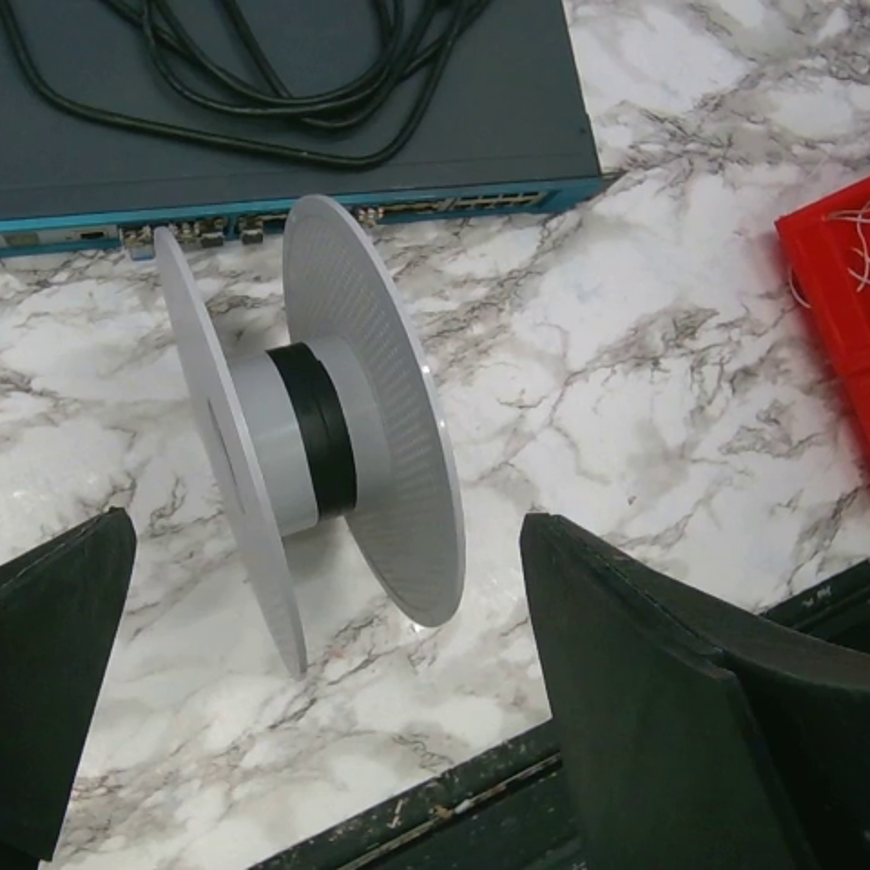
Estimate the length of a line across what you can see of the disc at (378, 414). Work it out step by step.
Physical size ≈ 17.9 cm
Edges: (311, 195), (442, 622)
Apparent size = √((442 − 311)² + (622 − 195)²) = 447 px
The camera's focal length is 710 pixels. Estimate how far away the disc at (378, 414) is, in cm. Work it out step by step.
Distance from the camera = focal length × physical size ÷ apparent size = 710 × 17.9 ÷ 447 = 28.4 cm
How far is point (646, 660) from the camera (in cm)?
8.9
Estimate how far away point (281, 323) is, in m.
0.428
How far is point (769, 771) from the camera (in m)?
0.064
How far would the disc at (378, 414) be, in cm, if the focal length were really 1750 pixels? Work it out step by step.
Distance from the camera = focal length × physical size ÷ apparent size = 1750 × 17.9 ÷ 447 = 70.1 cm
